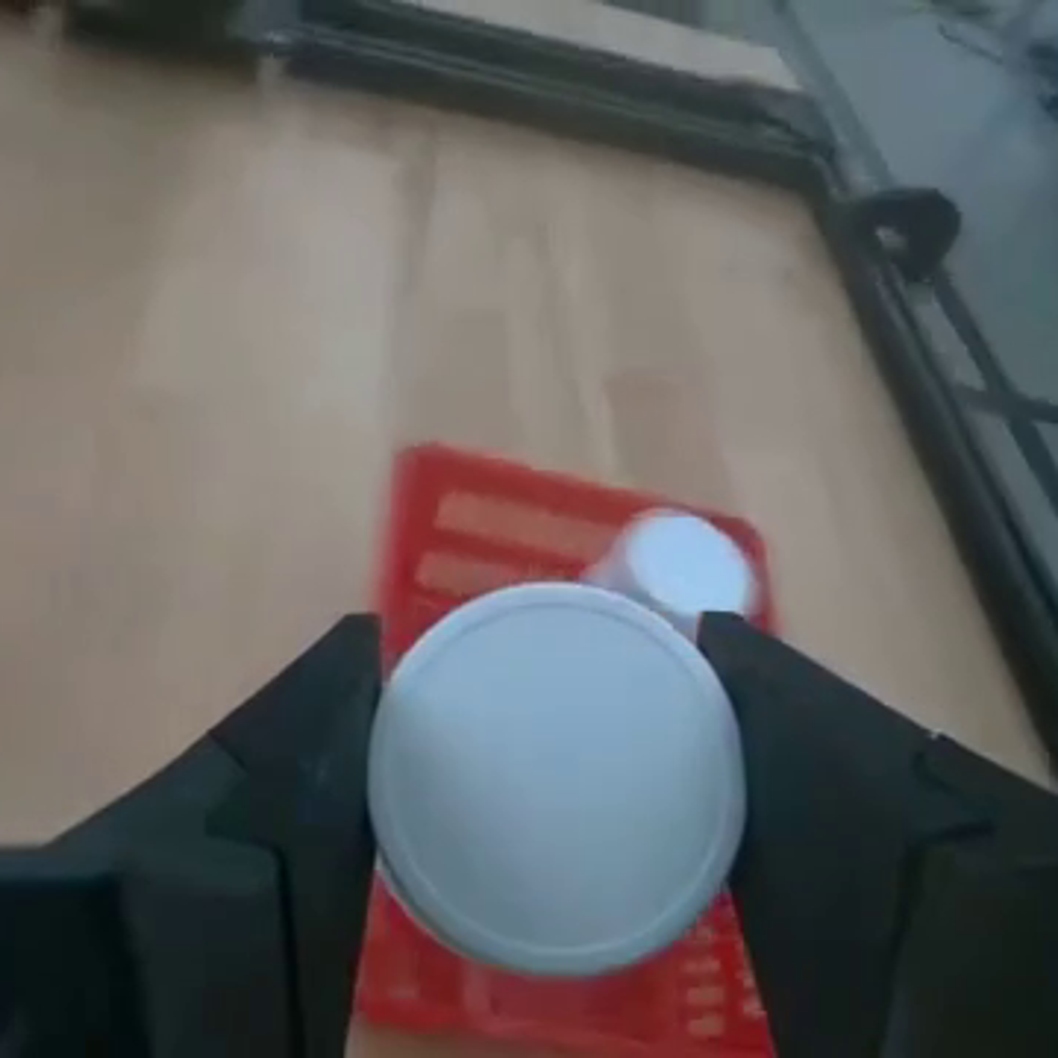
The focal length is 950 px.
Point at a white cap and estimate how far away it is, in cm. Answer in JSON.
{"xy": [559, 768], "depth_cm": 8.6}
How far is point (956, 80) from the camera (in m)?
3.348
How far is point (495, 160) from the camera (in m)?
0.503
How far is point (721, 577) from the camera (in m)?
0.251
